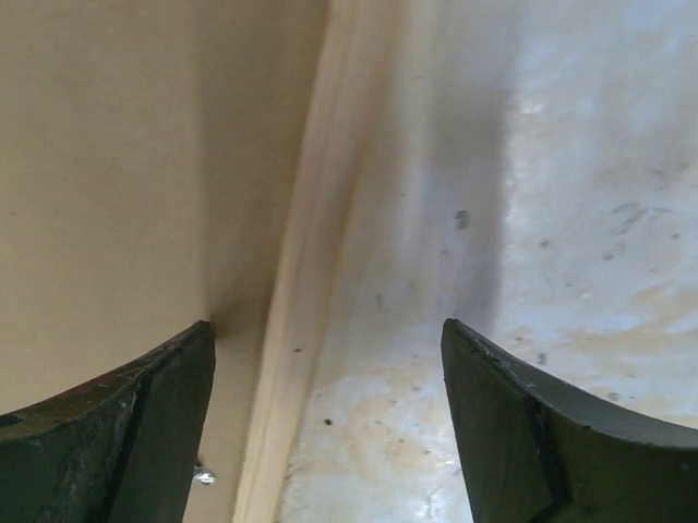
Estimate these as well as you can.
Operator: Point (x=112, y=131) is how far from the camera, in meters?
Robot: Estimated at 0.136 m.
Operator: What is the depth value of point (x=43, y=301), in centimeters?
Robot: Estimated at 16.2 cm.
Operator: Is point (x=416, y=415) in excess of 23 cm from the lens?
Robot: no
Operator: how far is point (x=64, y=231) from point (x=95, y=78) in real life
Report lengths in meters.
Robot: Roughly 0.051 m in a straight line.
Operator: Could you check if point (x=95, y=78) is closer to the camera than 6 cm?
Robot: no
